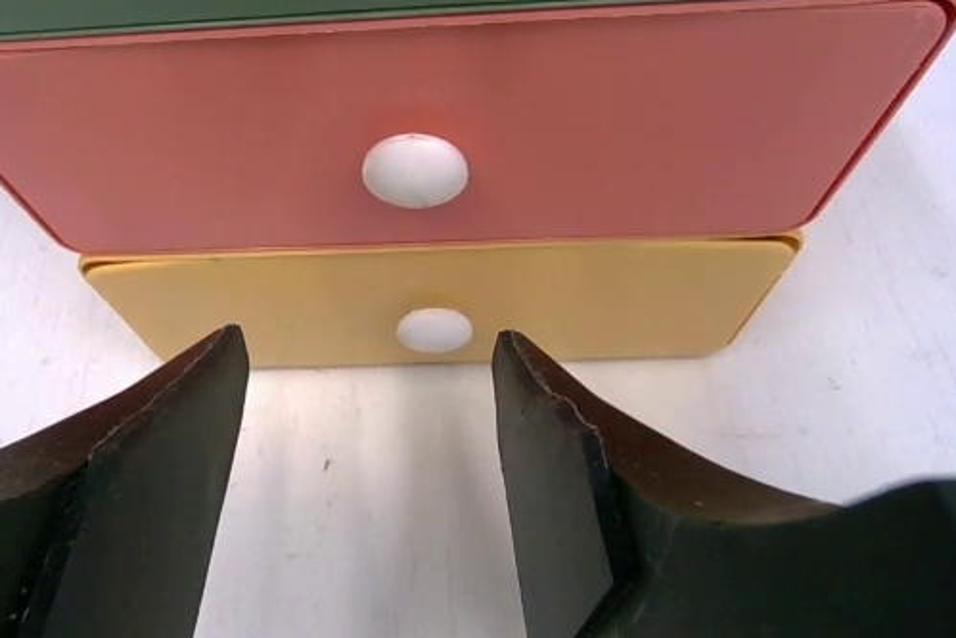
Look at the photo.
**Question:** fingertips to the white knob at pixel <412, 169>, forward component along the gripper's pointing direction only, in metres?
**Answer:** For the fingertips to be even with the white knob at pixel <412, 169>, the arm must advance 0.026 metres.

**Question:** quick check: the yellow drawer at pixel <596, 301> left or right of the tool tip
**Answer:** Relative to my fingers, the yellow drawer at pixel <596, 301> is on my right.

**Question:** Please say if the red drawer at pixel <694, 119> is on the left or right of the tool.
**Answer:** To grasp the red drawer at pixel <694, 119>, the jaws have to slide right.

**Question:** From the jaws, how far left or right is the white knob at pixel <412, 169>, in metres?
**Answer:** The lateral shift required before the jaws line up with the white knob at pixel <412, 169> is 0.009 metres to the right.

